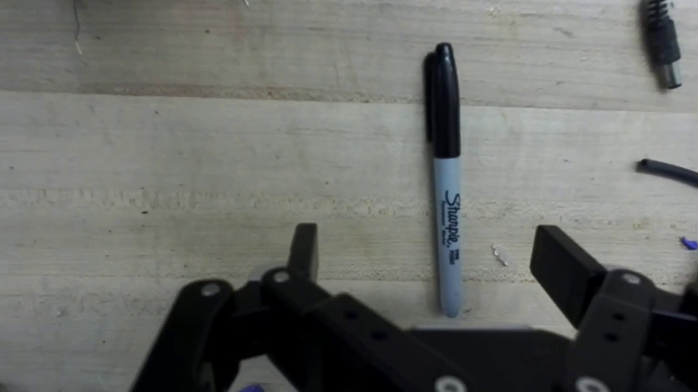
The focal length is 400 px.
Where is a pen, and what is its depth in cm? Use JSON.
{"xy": [442, 99], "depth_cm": 17.9}
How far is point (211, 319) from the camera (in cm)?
9.5
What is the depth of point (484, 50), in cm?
18.4
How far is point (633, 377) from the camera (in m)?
0.071
